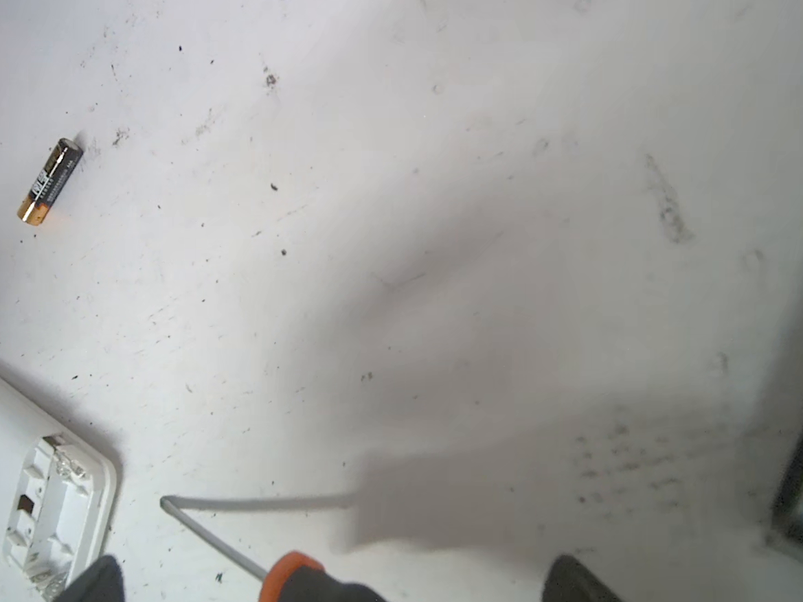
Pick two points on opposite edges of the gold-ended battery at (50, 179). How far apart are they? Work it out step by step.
Actual span ~ 4.5 cm
Opposite edges: (25, 222), (73, 142)
Apparent span = sqrt((73 - 25)**2 + (222 - 142)**2) = 93 px
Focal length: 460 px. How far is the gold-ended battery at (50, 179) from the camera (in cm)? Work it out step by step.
Distance from the camera = focal length * actual span / apparent span = 460 * 4.5 / 93 = 22.3 cm
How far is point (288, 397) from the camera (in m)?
0.15
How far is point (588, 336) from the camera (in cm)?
11.0
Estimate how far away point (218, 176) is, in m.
0.17
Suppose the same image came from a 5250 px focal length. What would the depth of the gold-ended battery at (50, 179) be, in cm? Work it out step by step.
Distance from the camera = focal length * actual span / apparent span = 5250 * 4.5 / 93 = 254.0 cm
